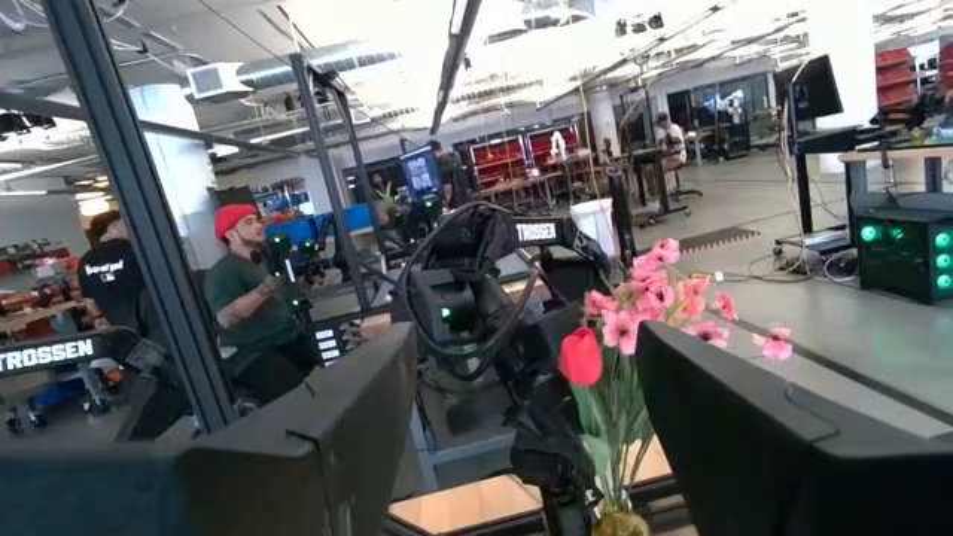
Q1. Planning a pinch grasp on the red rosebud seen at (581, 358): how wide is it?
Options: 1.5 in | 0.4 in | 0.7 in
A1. 1.5 in

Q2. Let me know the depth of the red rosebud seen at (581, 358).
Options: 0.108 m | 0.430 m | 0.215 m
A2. 0.430 m

